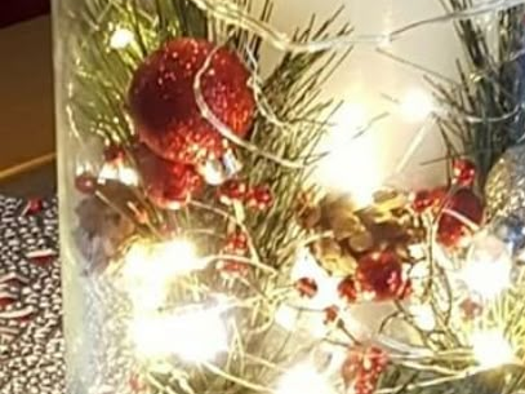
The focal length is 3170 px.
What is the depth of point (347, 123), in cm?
74.3
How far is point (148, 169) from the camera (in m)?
0.76
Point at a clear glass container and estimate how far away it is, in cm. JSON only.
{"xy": [361, 83], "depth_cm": 74.4}
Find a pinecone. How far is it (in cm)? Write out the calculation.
Location: (357, 229)
Edge pixels: (308, 234), (419, 222)
Size in pixels = √((419 − 308)² + (234 − 222)²) = 112 px
Real size ≈ 2.6 cm
Distance = focal length × real size / size in pixels = 3170 × 2.6 / 112 = 73.6 cm
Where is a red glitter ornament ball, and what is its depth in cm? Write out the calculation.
Location: (183, 96)
Edge pixels: (159, 156), (225, 45)
Size in pixels = √((225 − 159)² + (156 − 45)²) = 129 px
Real size ≈ 3.0 cm
Distance = focal length × real size / size in pixels = 3170 × 3.0 / 129 = 73.7 cm
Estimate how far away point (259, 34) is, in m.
0.74
